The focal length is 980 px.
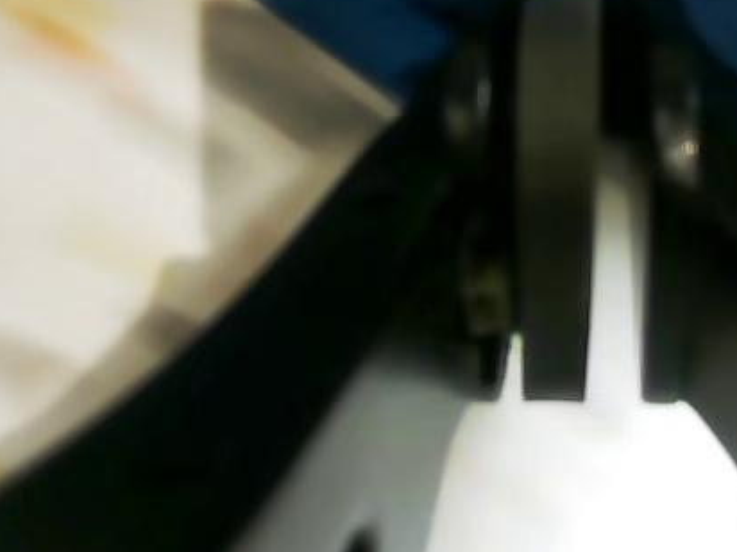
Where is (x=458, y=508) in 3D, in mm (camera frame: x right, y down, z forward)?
(13, 31, 137)

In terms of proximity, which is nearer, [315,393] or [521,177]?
[315,393]

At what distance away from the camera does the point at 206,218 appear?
135mm

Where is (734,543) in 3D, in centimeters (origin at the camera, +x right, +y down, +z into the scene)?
(4.9, 3.6, 13.0)

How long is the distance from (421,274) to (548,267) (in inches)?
0.77

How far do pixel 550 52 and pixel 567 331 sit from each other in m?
0.027

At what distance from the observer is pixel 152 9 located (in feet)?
0.427

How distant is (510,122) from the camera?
0.305ft

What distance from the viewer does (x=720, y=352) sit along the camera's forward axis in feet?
0.274

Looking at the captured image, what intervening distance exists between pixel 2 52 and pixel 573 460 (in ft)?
0.297

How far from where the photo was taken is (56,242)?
14.1 cm

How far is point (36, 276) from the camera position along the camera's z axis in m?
0.143

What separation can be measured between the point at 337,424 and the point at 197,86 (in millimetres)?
76

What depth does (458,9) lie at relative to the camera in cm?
11.9

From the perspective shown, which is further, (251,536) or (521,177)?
(521,177)

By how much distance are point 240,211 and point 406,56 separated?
0.099ft

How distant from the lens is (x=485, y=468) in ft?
0.442

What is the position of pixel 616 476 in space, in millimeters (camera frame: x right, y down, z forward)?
(33, 27, 131)

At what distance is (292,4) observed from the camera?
12.5 centimetres
